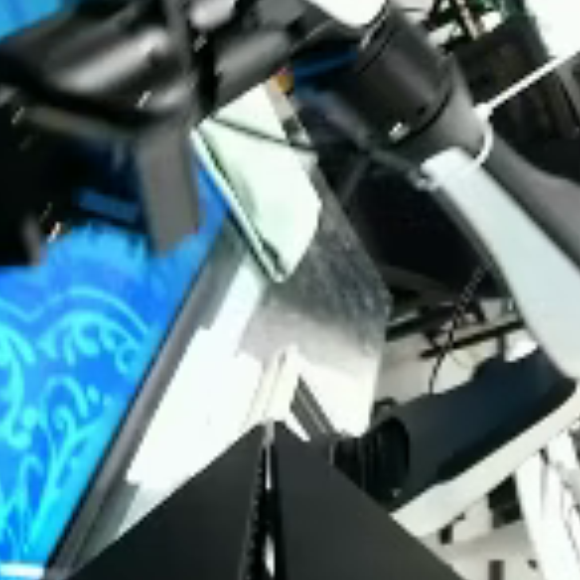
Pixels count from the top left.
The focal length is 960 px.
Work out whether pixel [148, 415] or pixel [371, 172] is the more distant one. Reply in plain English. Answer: Checking pixel [148, 415] against pixel [371, 172], the farther from the camera turns out to be pixel [371, 172].
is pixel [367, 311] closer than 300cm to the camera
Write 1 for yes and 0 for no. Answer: 1
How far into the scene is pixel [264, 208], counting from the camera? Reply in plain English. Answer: The estimated depth of pixel [264, 208] from the camera is 98.3cm.
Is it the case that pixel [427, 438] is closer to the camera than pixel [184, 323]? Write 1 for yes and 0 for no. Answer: 1
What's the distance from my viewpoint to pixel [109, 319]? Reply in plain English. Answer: From the lens, pixel [109, 319] is about 76.2cm away.
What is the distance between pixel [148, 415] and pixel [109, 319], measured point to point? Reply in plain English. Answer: Pixel [148, 415] and pixel [109, 319] sit about 8.3cm from each other.
